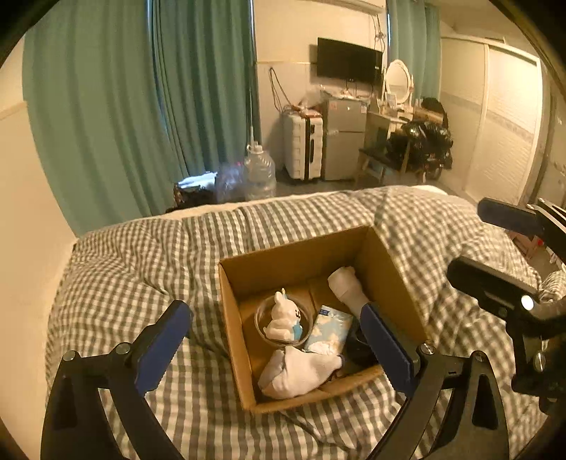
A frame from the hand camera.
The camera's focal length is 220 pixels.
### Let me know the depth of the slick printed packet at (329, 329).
283 mm

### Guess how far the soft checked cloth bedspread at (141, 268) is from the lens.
395 mm

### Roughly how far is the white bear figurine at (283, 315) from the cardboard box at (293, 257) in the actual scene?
81 mm

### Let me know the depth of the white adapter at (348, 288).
315 mm

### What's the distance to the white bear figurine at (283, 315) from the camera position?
283 mm

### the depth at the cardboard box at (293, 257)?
301 mm

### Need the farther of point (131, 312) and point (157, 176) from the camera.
point (157, 176)

